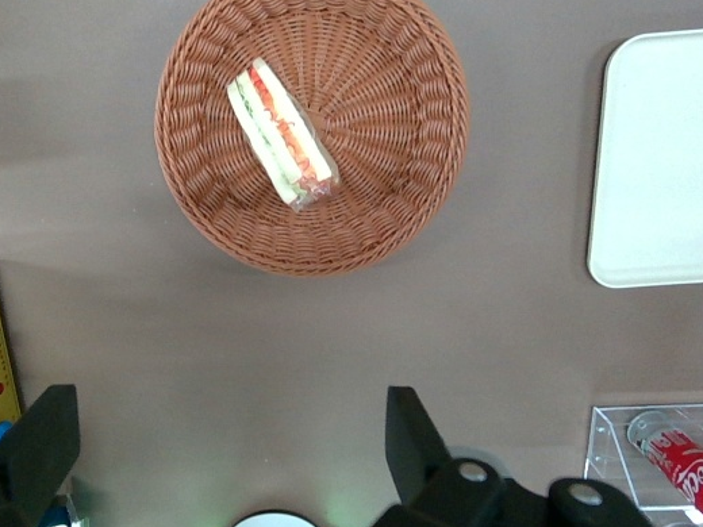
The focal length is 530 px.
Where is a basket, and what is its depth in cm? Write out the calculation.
Pixel: (407, 72)
Edges: (169, 56), (454, 179)
Size in the image = sqrt((454 - 169)**2 + (179 - 56)**2) = 310 px
Real size ~ 28.8 cm
Depth = focal length * real size / size in the image = 530 * 28.8 / 310 = 49.2 cm
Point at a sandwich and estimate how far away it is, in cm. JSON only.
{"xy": [283, 137], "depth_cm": 44.9}
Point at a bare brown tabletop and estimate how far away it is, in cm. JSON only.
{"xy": [245, 315], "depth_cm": 60.4}
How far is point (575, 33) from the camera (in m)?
0.51
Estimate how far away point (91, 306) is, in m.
0.61
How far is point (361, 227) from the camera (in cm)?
54.5
